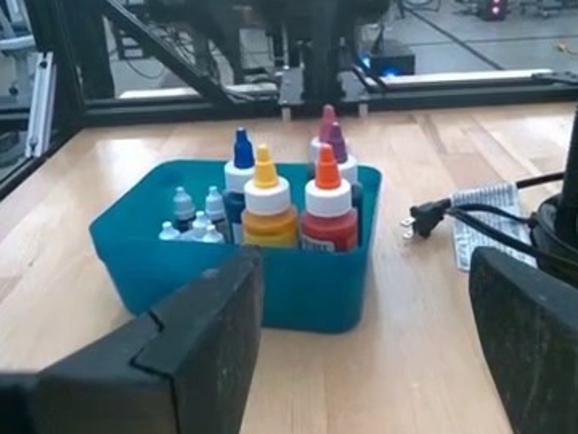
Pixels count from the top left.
the red-capped bottle @ column 333, row 216 tip-to-tip length = 6.0 cm
the red-capped bottle @ column 333, row 216 width across = 2.5 cm
the teal tray @ column 313, row 278 z-depth = 29.7 cm
direct distance the cap @ column 268, row 190–the teal tray @ column 313, row 278 = 5.6 cm
